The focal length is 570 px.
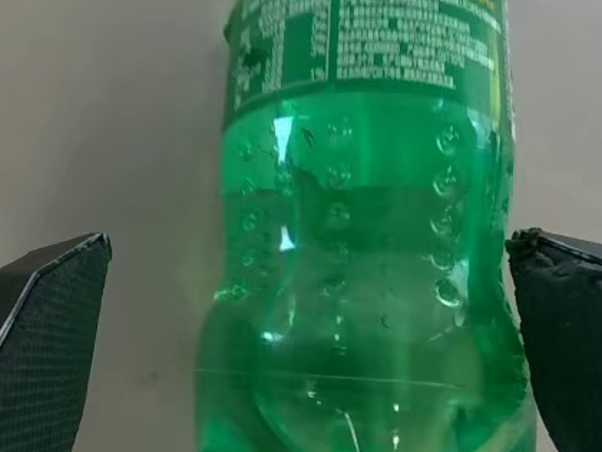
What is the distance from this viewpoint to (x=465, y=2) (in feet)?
0.36

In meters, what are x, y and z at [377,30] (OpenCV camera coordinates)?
(0.014, -0.036, 0.104)

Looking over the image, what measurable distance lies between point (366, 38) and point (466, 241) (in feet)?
0.13

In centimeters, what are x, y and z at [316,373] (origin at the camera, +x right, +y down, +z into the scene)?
(0.2, 2.3, 9.1)

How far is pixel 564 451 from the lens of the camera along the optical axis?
87 millimetres

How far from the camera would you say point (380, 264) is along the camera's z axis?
0.09 meters

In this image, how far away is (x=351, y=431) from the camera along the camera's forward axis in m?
0.09

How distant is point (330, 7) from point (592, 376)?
74 millimetres

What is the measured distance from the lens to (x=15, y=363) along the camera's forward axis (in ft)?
0.21

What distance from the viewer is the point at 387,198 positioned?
0.316 ft

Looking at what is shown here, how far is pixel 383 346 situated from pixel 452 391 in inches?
0.47

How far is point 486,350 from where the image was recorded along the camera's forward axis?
0.303 feet

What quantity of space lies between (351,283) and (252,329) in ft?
0.06

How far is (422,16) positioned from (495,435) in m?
0.07

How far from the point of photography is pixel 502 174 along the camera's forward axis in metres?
0.11

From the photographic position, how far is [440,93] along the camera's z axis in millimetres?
103

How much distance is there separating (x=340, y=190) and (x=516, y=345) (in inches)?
1.53

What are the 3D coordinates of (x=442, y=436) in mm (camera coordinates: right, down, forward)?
(21, 31, 86)
